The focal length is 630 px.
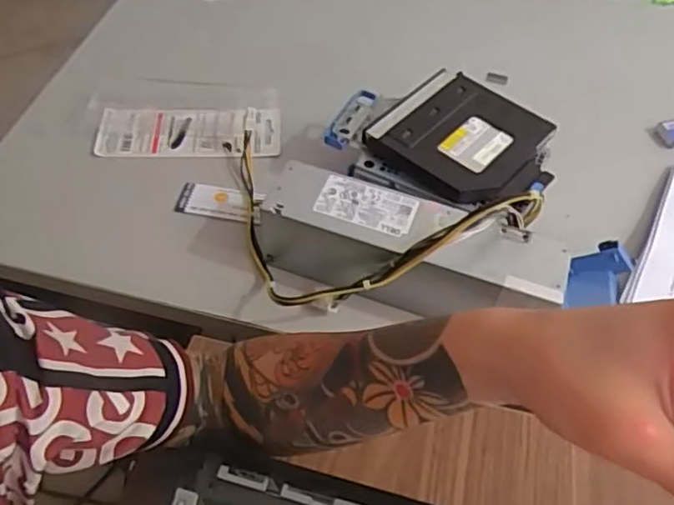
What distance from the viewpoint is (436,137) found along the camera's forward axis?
578 mm

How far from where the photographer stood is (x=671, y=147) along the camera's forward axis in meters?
0.669

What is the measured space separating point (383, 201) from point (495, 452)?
21.2 centimetres

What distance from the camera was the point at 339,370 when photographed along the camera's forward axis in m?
0.343

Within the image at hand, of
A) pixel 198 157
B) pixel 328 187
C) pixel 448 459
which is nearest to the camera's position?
pixel 448 459

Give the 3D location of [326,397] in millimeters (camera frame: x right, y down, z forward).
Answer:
(-6, 81, 349)

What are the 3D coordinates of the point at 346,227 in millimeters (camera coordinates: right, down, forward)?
(8, -20, 497)

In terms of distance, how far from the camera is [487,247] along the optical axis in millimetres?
509

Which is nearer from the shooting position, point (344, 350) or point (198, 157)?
point (344, 350)

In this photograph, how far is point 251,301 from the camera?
53.9 centimetres

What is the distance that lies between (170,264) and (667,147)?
52.9 centimetres

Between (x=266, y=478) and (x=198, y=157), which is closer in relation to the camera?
(x=266, y=478)

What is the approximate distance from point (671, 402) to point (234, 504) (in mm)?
311

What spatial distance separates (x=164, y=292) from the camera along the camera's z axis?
545mm

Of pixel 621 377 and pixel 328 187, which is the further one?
pixel 328 187

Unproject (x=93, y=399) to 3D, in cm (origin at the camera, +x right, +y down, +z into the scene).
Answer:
(-13.2, 8.0, 33.9)

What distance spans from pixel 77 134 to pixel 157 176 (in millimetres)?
123

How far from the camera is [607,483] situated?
45.9 cm

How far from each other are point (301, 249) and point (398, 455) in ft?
0.623

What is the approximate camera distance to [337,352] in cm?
34.9

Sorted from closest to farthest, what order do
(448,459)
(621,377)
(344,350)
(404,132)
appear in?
(621,377), (344,350), (448,459), (404,132)

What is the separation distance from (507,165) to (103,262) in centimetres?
36.8

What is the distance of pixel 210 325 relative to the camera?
534 mm
